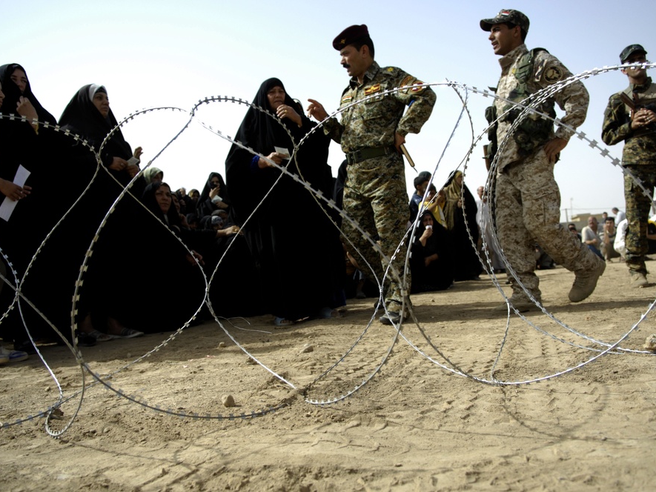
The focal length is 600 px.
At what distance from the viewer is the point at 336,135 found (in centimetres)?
530

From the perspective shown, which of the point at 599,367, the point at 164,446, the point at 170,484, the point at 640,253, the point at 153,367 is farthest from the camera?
the point at 640,253

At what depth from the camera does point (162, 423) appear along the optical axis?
2707mm

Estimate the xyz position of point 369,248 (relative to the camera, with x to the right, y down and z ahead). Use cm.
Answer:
(38, 2, 545)

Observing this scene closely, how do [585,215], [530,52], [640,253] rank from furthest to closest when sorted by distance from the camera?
[585,215], [640,253], [530,52]

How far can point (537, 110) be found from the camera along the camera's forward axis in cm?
483

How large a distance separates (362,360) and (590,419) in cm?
152

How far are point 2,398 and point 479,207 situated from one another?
29.9 feet

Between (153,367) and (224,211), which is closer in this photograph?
(153,367)

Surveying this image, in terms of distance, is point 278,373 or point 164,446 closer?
point 164,446

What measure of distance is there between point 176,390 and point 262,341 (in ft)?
4.58

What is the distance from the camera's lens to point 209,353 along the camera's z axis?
4.28 metres

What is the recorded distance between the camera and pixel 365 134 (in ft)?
16.3

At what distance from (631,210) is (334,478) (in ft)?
16.6

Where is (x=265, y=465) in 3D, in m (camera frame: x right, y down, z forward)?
(-0.22, 0.78, 2.13)

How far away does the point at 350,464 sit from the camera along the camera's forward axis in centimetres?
210

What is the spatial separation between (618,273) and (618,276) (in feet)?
1.36

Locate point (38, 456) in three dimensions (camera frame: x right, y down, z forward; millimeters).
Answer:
(-1159, 840, 2427)

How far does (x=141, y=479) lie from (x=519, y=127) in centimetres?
374

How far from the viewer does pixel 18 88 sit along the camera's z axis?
498 cm

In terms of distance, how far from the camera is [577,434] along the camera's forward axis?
2.20m

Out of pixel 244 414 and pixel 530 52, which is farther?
pixel 530 52

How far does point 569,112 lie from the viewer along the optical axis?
448 cm
